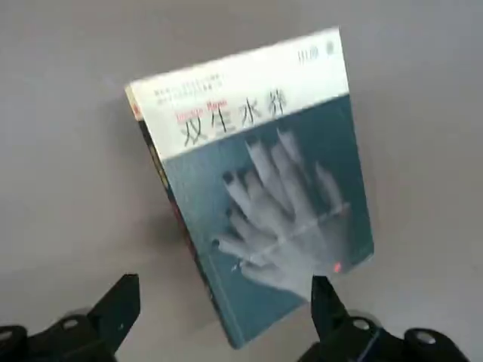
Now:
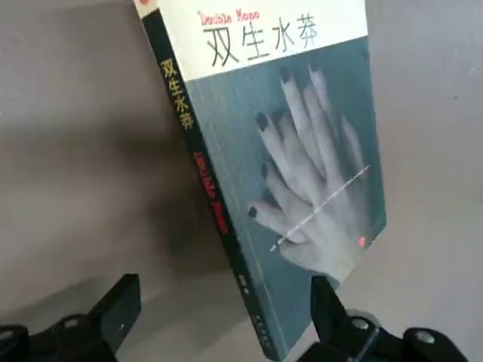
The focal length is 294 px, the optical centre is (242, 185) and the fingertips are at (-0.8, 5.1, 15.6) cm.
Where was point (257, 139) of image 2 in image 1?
[222, 190]
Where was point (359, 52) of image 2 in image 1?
[339, 109]
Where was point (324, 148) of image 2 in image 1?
[292, 192]
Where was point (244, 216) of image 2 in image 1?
[207, 246]
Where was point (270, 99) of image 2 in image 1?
[236, 160]
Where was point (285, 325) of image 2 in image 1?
[244, 324]
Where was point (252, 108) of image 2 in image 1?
[219, 169]
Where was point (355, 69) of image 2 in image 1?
[334, 123]
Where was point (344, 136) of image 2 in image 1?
[318, 181]
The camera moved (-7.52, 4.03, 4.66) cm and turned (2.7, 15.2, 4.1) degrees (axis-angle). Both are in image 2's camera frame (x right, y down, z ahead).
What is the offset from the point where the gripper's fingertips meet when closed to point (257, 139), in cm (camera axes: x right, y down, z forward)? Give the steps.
In image 1: (222, 190)
Lens distortion: small
Corrected for the turn = (222, 190) rotated by (-2.7, -15.2, -4.1) degrees = (141, 209)
Shift in x = 141 - 257 = -116 px
Pixels from centre = 141 - 242 = -101 px
Depth = (focal length * move right - pixels from centre * move ahead) / shift = (294 * (-7.52) - (-101) * 4.66) / (-116) = (-2210.88 - (-470.66)) / (-116) = -1740.22 / (-116) = 15.0 cm
Right of the camera = (x - centre x) * depth / focal length = (257 - 242) * 15.0 / 294 = 0.8 cm
Down from the camera = (y - centre y) * depth / focal length = (139 - 185) * 15.0 / 294 = -2.3 cm
Offset = (right, down, depth) - fingertips = (0.8, -2.3, 15.0) - (-0.8, 5.1, 15.6) = (1.6, -7.4, -0.6) cm
If I closed now, would that point be between the fingertips? no
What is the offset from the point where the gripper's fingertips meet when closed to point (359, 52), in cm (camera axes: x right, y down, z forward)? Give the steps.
In image 1: (339, 109)
Lens distortion: small
Corrected for the turn = (339, 109) rotated by (-2.7, -15.2, -4.1) degrees = (252, 123)
Shift in x = 252 - 359 = -107 px
Pixels from centre = 252 - 242 = 10 px
Depth = (focal length * move right - pixels from centre * move ahead) / shift = (294 * (-7.52) - 10 * 4.66) / (-107) = (-2210.88 - 46.6) / (-107) = -2257.48 / (-107) = 21.1 cm
Right of the camera ~ 8.5 cm
Down from the camera ~ -9.7 cm
Offset = (right, down, depth) - fingertips = (8.5, -9.7, 21.1) - (-0.8, 5.1, 15.6) = (9.3, -14.8, 5.5) cm
If I closed now, would that point be between the fingertips? no
